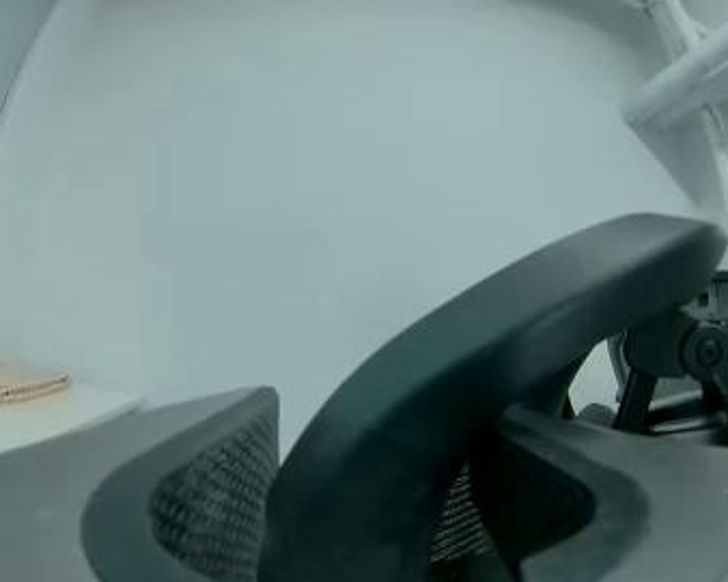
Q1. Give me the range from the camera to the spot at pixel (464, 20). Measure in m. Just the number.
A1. 1.150

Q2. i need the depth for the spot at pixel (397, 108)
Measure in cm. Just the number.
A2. 110.1

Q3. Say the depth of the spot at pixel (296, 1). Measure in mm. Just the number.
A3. 1086

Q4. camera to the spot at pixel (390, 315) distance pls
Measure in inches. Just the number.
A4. 42.1

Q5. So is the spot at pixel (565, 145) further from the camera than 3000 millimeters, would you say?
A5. nope

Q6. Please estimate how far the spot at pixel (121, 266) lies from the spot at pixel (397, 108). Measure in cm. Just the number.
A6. 115.8

